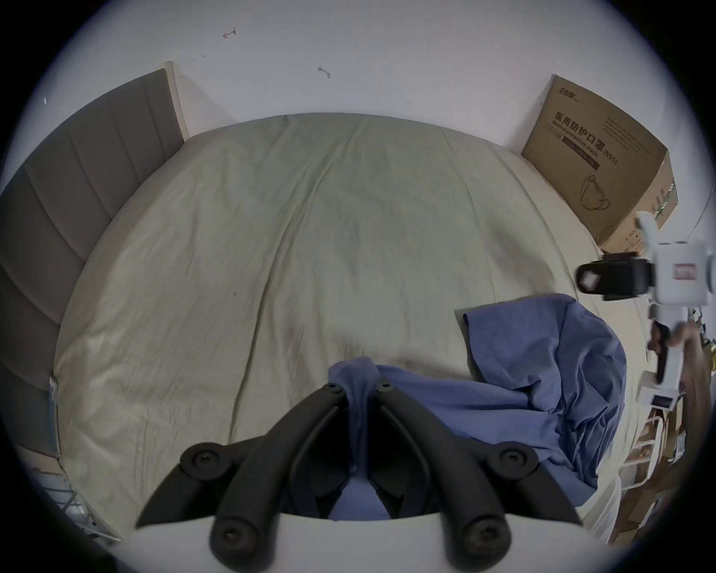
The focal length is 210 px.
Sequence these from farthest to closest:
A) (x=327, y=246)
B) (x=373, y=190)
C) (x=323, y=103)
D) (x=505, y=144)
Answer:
(x=505, y=144) > (x=323, y=103) > (x=373, y=190) > (x=327, y=246)

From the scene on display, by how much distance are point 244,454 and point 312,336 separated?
0.467 ft

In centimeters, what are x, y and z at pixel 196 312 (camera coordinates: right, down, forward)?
(-17.7, 2.7, 18.8)

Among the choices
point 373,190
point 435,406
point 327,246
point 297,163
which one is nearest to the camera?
point 435,406

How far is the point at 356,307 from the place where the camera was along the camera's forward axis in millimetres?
209

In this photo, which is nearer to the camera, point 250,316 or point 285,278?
point 250,316

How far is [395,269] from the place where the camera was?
0.778 feet

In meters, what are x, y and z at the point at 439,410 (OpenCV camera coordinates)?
(0.061, 0.093, 0.135)

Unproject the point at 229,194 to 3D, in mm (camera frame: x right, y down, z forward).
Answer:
(-218, -157, 295)

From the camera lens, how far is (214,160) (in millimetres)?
375

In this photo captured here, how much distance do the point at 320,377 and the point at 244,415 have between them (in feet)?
0.260

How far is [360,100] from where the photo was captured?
22.40 inches

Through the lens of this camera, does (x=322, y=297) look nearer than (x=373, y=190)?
Yes

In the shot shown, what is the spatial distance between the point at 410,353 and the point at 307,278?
129 mm

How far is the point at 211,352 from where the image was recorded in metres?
0.170

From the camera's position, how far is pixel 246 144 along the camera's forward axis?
1.367ft

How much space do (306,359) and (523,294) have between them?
0.286 m

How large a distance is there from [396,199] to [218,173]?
0.364 meters

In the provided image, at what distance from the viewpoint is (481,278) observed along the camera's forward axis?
24.4 cm

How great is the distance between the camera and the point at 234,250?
0.768 feet

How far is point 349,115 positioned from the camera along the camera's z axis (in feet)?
1.892

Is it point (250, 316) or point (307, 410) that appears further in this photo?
point (250, 316)

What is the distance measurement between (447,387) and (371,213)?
23.4cm
